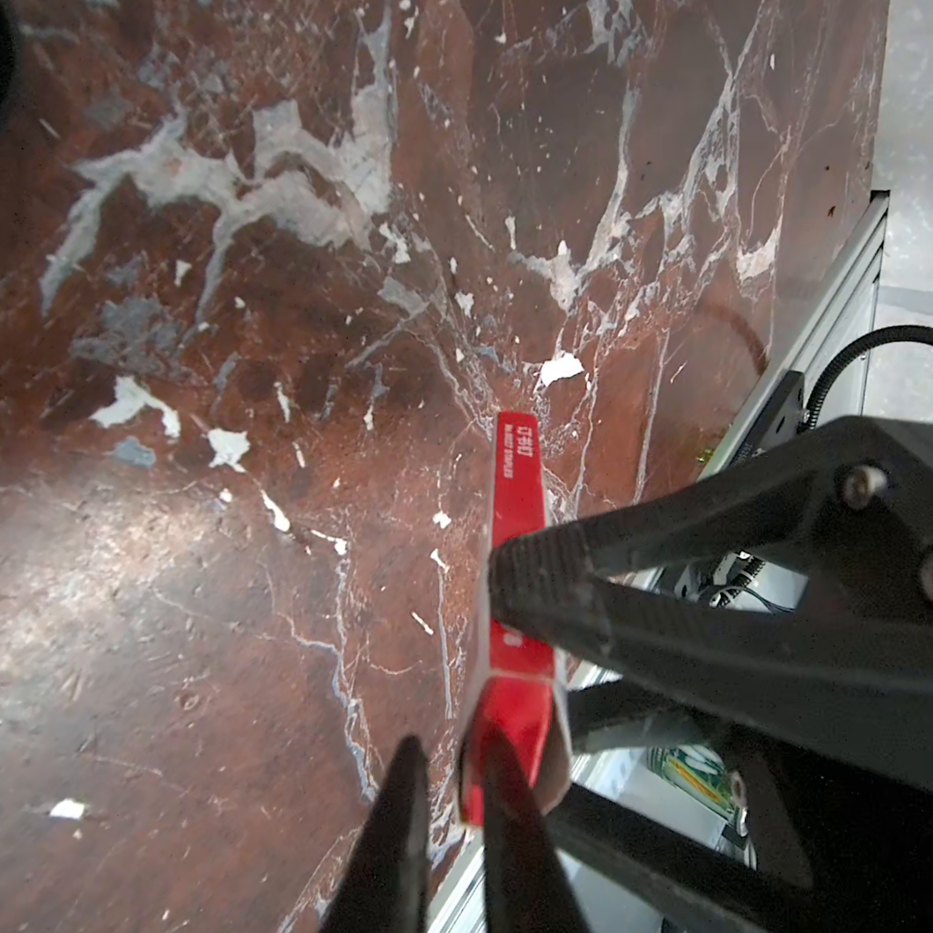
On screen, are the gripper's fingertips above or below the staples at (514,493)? Below.
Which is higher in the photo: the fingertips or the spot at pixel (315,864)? The fingertips.
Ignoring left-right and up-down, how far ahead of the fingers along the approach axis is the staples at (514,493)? Roughly 3.5 centimeters.
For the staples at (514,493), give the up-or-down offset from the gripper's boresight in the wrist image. 2.8 centimeters up.
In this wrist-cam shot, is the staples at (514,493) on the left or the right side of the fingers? Right.
